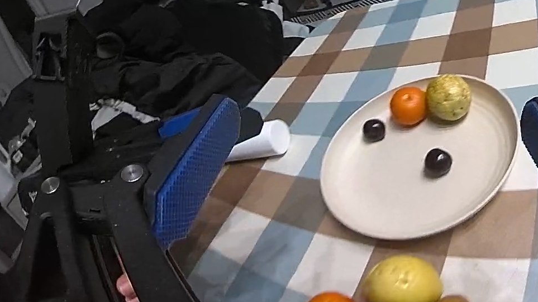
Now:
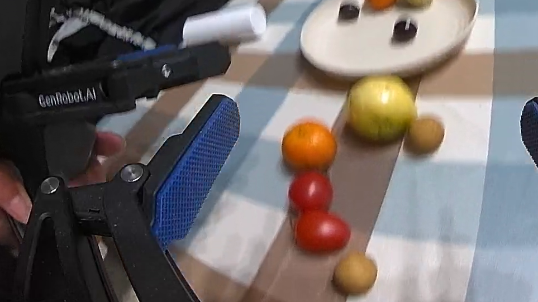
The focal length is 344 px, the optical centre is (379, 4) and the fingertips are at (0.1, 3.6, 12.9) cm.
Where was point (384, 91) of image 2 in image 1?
[404, 279]
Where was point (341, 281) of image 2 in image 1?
out of view
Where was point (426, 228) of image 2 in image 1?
out of view
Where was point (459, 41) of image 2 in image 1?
[499, 182]
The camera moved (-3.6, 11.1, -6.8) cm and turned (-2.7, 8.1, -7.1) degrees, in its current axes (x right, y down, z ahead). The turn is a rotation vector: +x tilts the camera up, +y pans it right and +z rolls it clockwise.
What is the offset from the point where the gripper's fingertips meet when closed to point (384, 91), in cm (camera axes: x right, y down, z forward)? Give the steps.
In image 1: (404, 279)
Lens distortion: too large to triangulate
Depth ≈ 25.1 cm
Right of the camera ≈ 0.4 cm
Down from the camera ≈ 6.5 cm
Offset = (right, down, depth) - fingertips = (0.4, 6.5, 25.1) - (0.1, 3.6, 12.9) = (0.3, 2.9, 12.2) cm
Is that point where the fingertips would close? no
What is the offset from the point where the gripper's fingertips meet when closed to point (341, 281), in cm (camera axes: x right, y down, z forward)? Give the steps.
In image 1: out of view, so can't triangulate
Depth ≈ 14.9 cm
Right of the camera ≈ -2.2 cm
Down from the camera ≈ 15.9 cm
Offset = (right, down, depth) - fingertips = (-2.2, 15.9, 14.9) - (0.1, 3.6, 12.9) = (-2.3, 12.3, 2.0) cm
Is that point where the fingertips would close? no
